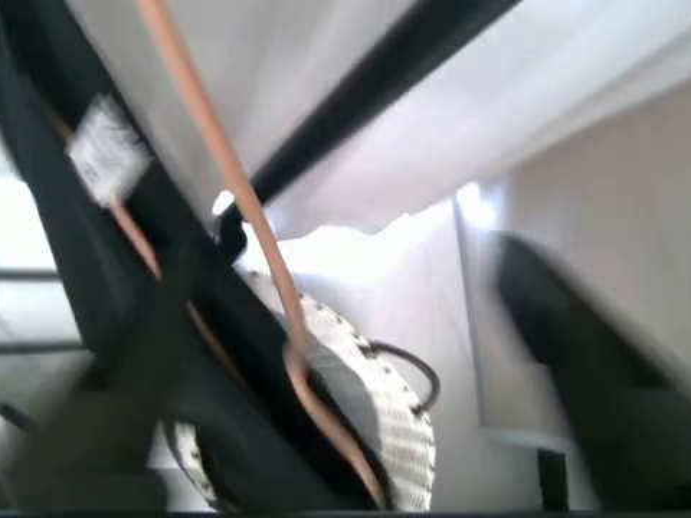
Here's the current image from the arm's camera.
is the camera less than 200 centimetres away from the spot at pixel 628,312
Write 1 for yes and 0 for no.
1
